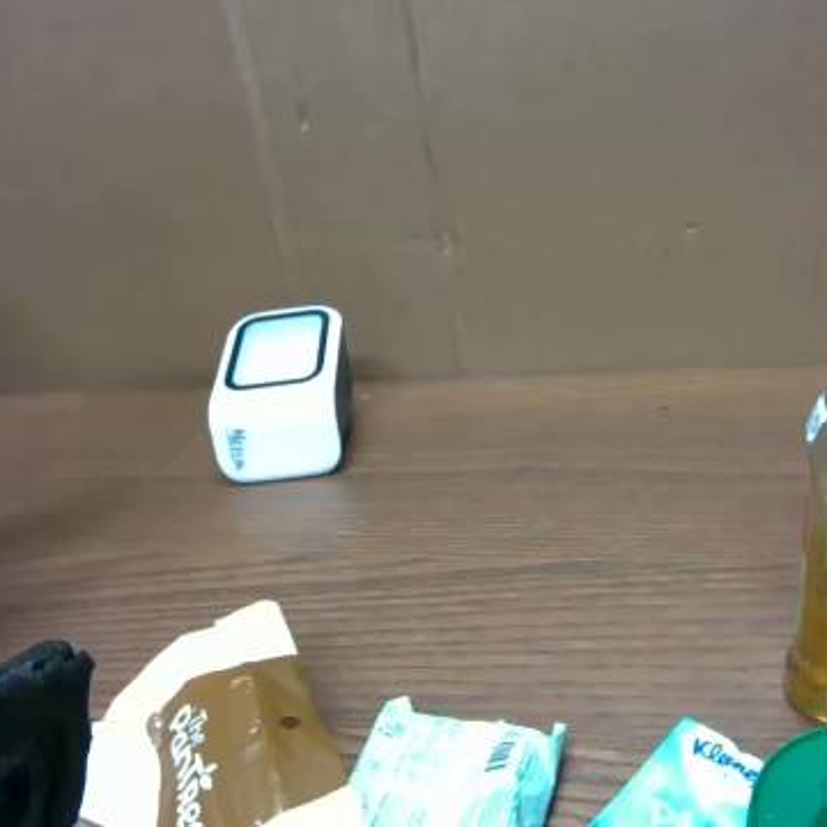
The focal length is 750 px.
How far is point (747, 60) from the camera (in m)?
0.506
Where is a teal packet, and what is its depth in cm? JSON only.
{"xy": [692, 789], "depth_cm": 24.6}
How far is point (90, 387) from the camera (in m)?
0.746
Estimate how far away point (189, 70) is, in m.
0.588
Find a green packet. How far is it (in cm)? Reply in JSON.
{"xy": [446, 770], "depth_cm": 27.1}
